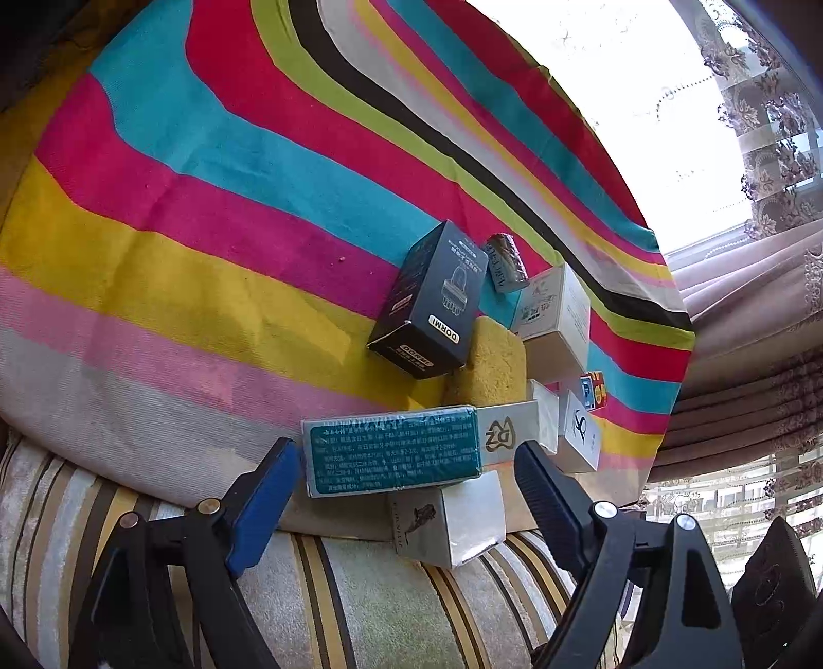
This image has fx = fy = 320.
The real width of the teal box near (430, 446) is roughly 3.0 centimeters.
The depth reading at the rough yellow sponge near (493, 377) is 17.7 centimeters.
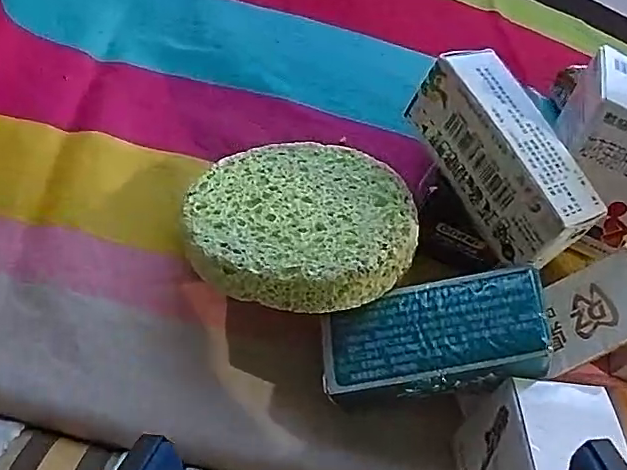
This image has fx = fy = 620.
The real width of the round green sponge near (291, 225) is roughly 7.4 centimeters.
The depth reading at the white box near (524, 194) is 18.6 centimeters.
